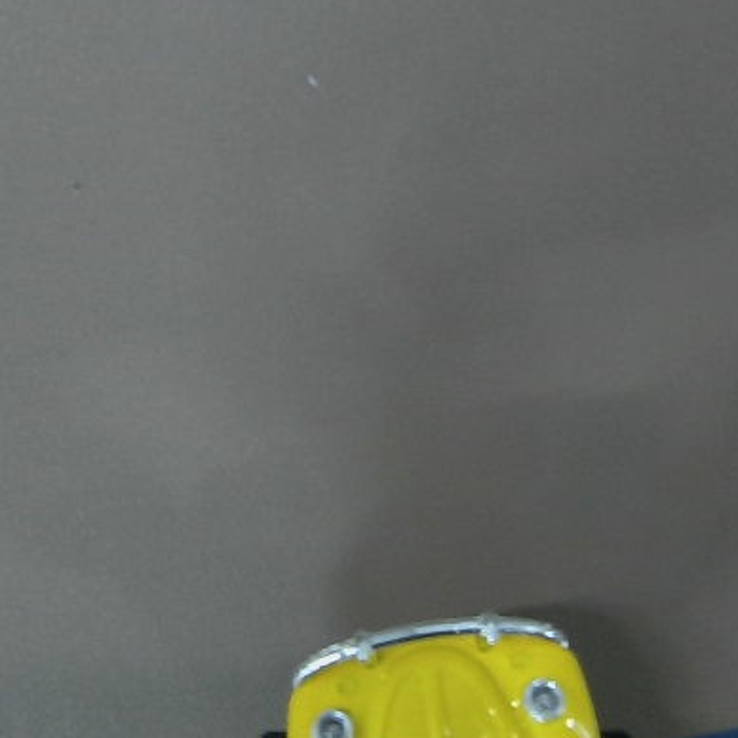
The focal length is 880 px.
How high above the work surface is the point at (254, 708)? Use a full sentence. The point at (254, 708) is 0 mm above the work surface.
